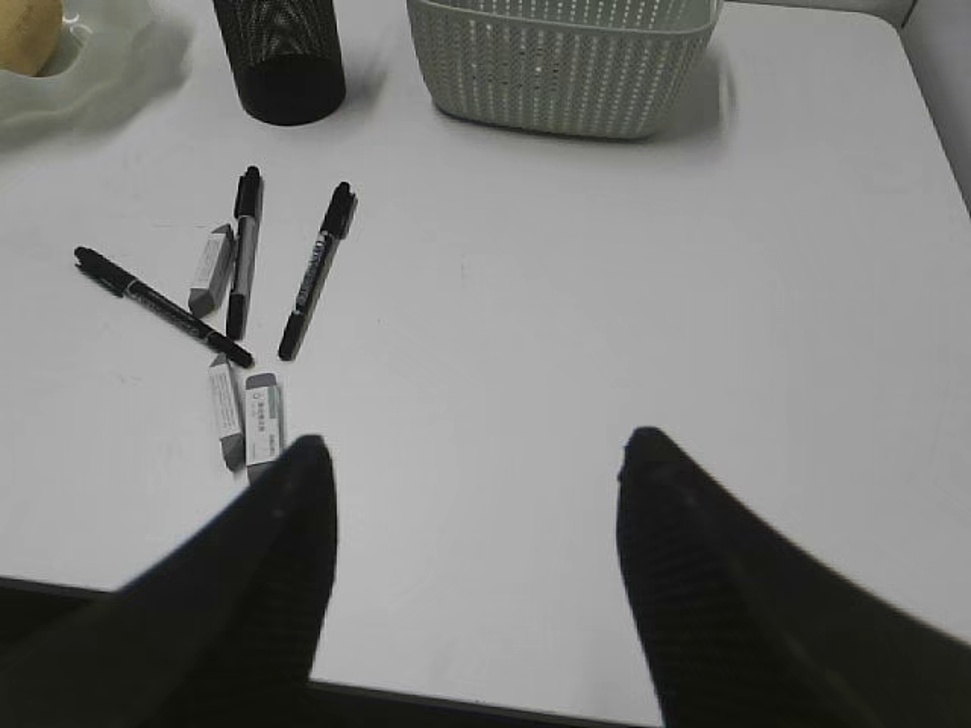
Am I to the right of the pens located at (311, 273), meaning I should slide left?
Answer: yes
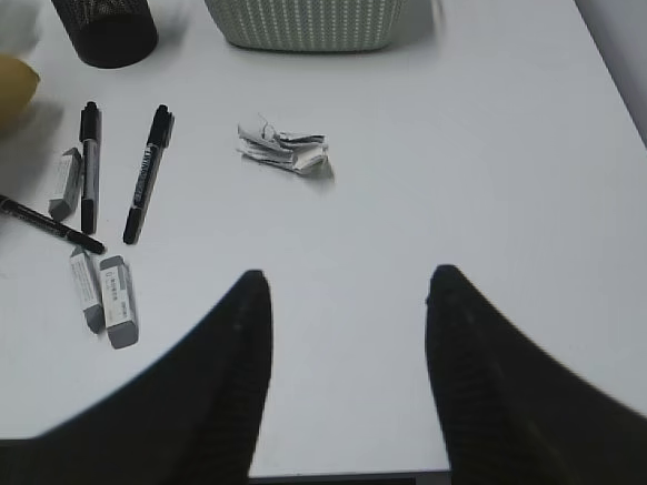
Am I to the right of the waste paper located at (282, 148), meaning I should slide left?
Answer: yes
